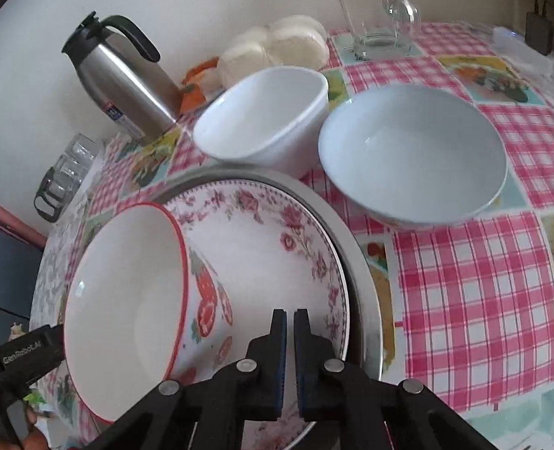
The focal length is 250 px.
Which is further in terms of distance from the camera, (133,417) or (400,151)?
(400,151)

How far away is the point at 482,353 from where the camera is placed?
9.6 centimetres

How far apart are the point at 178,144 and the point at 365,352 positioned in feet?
1.157

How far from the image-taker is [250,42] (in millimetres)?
266

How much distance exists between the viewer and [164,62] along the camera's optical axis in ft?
1.442

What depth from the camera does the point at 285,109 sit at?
205 mm

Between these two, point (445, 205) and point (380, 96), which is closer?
point (445, 205)

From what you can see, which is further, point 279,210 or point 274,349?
point 279,210

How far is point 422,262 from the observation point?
5.49 inches

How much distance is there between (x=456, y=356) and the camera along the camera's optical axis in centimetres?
10.3

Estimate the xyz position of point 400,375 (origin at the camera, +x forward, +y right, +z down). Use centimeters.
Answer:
(11.3, 7.1, 8.6)

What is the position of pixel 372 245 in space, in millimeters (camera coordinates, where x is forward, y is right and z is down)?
(159, 64, 13)

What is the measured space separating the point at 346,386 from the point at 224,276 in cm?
11.8

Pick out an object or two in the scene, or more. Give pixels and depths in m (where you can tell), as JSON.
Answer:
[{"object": "strawberry bowl", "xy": [129, 289]}, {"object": "square white bowl", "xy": [264, 113], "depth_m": 0.221}, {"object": "steel basin", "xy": [360, 257], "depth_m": 0.106}, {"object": "glass mug", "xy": [378, 16]}, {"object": "floral plate", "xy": [277, 257], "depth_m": 0.155}, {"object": "steel thermos", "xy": [120, 72], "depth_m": 0.287}]

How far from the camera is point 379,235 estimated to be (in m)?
0.161

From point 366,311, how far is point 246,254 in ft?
0.306

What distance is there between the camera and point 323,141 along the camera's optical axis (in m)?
0.145

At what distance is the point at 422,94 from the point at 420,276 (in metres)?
0.125
